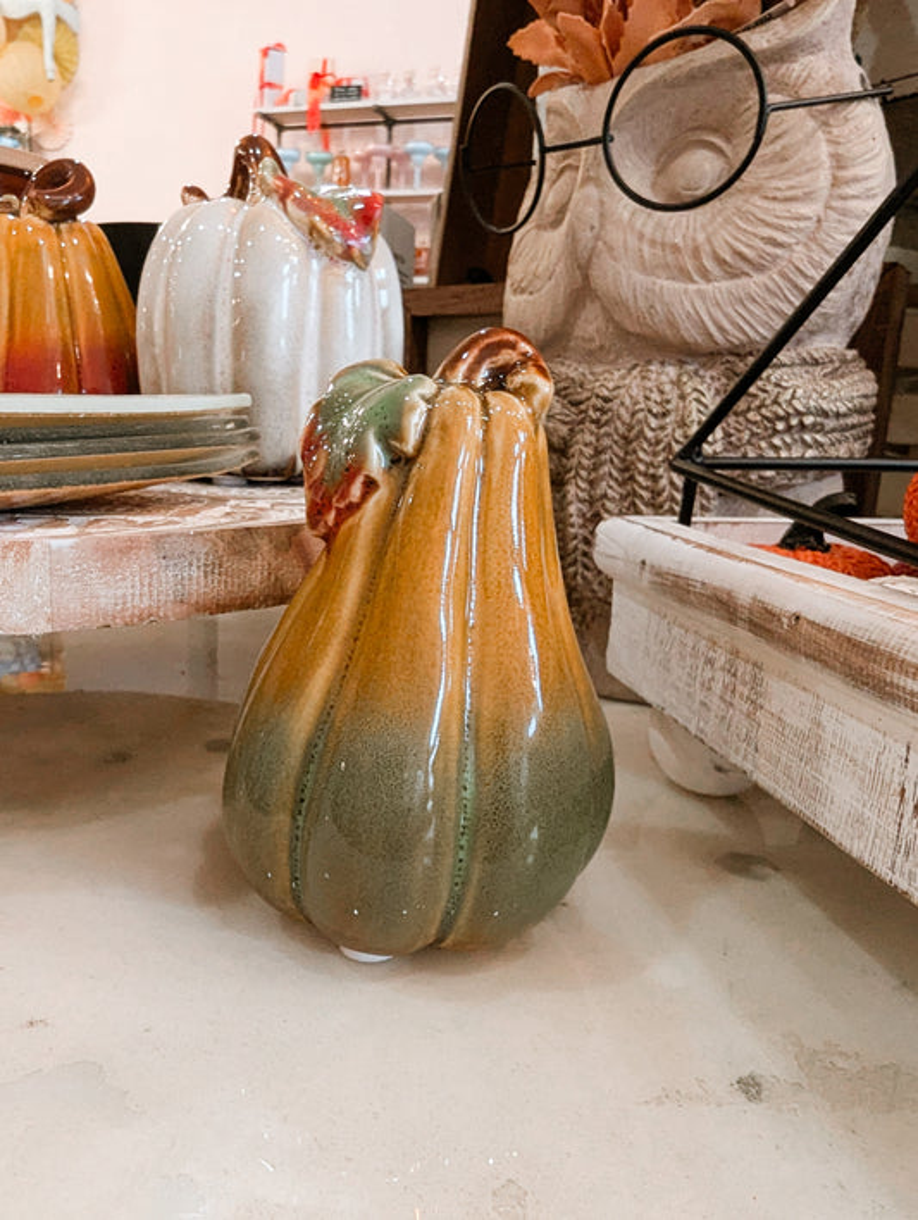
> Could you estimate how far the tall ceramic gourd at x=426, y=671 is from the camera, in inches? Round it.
14 in
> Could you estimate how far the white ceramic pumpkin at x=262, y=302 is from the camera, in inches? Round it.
20 in
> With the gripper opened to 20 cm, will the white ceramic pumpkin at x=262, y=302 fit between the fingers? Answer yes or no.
Yes
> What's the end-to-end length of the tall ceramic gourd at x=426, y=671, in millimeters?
163 mm
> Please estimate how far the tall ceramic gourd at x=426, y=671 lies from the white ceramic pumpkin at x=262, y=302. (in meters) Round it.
0.21 m
